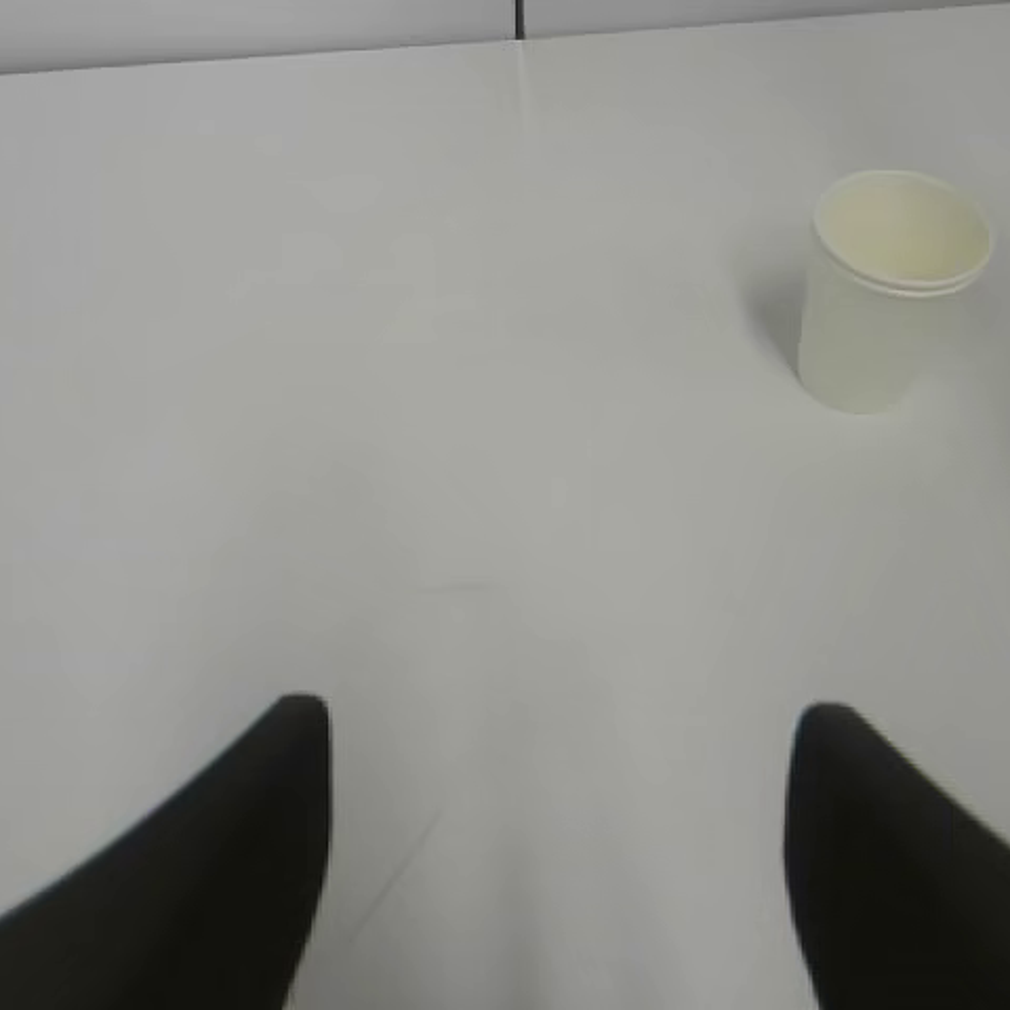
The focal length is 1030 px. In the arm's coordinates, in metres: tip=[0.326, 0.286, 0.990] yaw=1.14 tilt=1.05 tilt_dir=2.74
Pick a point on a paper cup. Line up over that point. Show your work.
Paper cup: at (880, 289)
Where the gripper would land: below the picture
Error right in the picture ≈ 0.112 m
Error up in the picture ≈ 0.249 m
Picture right, in the arm's axes = (cos(yaw), sin(yaw)) = (cos(1.14), sin(1.14)) = (0.418, 0.909)
Picture up, in the arm's axes = (-sin(yaw), cos(yaw)) = (-0.909, 0.418)
Move = error right * picture right + error up * picture up = 0.112 * (0.418, 0.909) + 0.249 * (-0.909, 0.418) = (-0.180, 0.206) m
New position = tip + move = (0.326, 0.286) + (-0.180, 0.206) = (0.146, 0.492) m
Length of the move = sqrt((-0.180)^2 + 0.206^2) = 0.274 m
Lined up before moving (within 0.02 m)? 0.274 >= 0.02, so no
